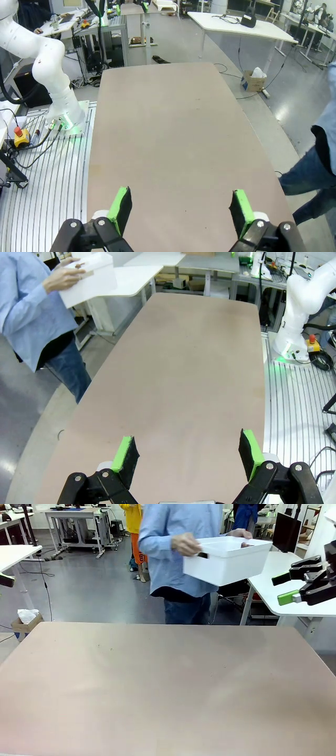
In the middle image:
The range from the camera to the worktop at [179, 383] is 62.4 centimetres.
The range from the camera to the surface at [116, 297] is 215.9 centimetres.
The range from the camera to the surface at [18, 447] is 137.6 centimetres.
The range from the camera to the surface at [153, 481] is 43.5 centimetres.
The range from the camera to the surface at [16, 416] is 160.7 centimetres.
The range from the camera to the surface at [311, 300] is 55.1 centimetres.
